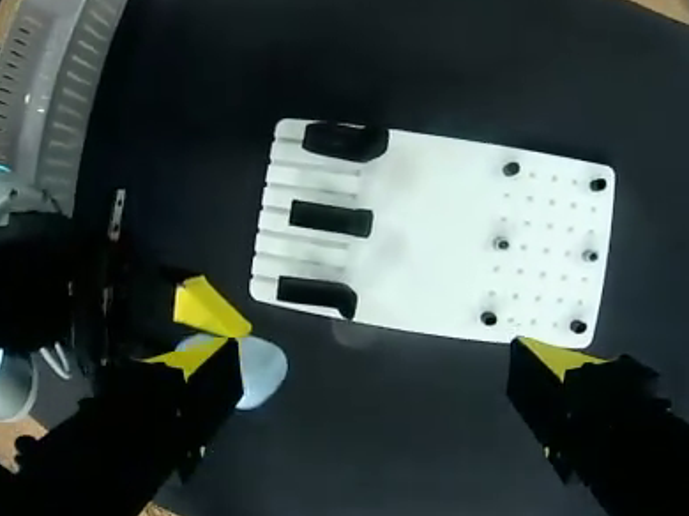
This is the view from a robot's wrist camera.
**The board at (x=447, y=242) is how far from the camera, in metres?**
The board at (x=447, y=242) sits about 0.288 metres away.

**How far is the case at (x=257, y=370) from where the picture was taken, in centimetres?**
That's 15.0 centimetres.

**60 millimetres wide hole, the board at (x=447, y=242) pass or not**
no

